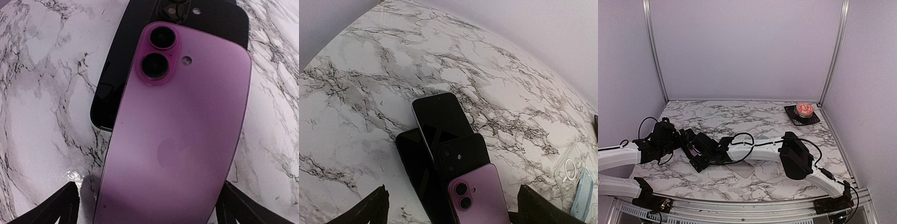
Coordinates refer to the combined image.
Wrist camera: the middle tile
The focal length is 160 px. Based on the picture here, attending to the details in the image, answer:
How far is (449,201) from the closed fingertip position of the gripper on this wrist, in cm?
7.6

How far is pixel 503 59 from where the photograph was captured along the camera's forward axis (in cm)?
37.9

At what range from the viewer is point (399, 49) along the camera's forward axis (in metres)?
0.273

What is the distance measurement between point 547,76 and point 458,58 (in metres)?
0.330

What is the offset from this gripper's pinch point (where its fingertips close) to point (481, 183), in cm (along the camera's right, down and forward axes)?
(3.4, 2.7, 7.9)

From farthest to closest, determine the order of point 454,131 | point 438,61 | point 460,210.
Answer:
1. point 438,61
2. point 454,131
3. point 460,210

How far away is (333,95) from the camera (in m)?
0.190

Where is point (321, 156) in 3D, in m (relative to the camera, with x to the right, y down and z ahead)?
(-0.166, 0.052, 0.150)

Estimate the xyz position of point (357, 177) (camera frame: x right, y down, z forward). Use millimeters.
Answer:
(-114, 76, 158)

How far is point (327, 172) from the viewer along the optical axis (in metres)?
0.145

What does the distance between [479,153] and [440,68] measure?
0.172 metres

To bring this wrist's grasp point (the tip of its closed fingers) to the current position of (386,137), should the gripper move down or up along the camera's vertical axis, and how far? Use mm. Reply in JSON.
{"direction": "up", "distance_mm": 23}

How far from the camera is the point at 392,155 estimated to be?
0.188 meters

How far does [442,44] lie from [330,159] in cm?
30.1

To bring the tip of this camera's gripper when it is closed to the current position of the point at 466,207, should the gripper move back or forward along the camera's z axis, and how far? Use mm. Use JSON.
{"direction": "forward", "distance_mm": 64}

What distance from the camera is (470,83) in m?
0.292

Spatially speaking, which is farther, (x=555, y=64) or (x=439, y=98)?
(x=555, y=64)

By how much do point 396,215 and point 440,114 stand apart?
14.5 cm

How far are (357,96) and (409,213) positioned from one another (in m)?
0.176

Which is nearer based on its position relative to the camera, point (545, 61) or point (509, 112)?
point (509, 112)

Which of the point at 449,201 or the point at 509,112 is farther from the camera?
the point at 509,112

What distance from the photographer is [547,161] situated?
10.85 inches

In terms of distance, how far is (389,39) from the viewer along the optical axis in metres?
0.277

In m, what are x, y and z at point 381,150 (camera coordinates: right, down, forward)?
(-0.089, 0.045, 0.185)

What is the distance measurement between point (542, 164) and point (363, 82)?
0.353 m

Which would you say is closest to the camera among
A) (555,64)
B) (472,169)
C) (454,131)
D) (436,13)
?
(472,169)

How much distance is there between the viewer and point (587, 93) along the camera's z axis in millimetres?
531
